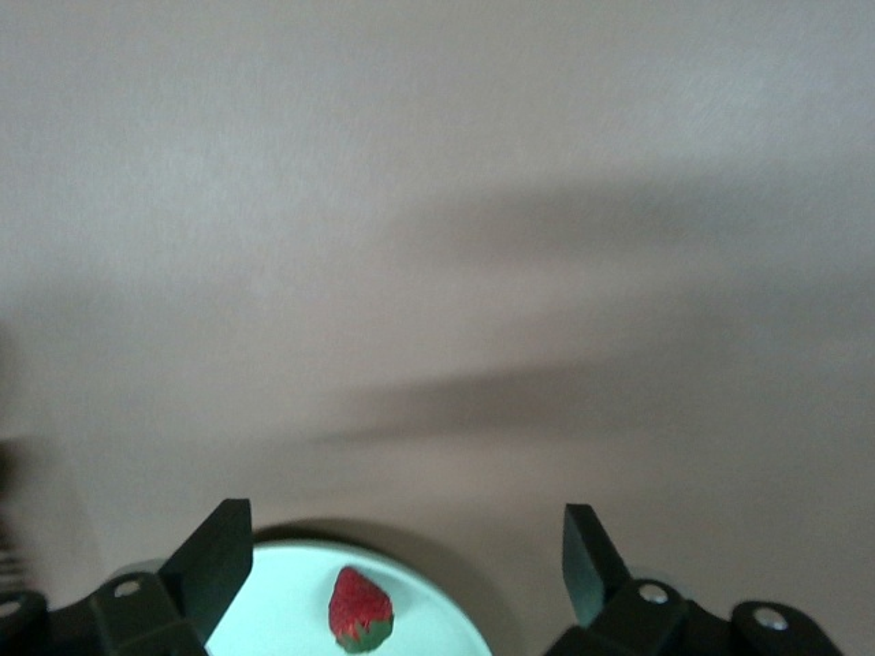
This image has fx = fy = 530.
[request] Would the horizontal pixel coordinate of the centre be larger than that of the plate at (278, 614)?
A) no
B) yes
[reply] B
[request] In standard image coordinates, is the x value of the plate at (278, 614) less than half the image width?
A) no
B) yes
[reply] B
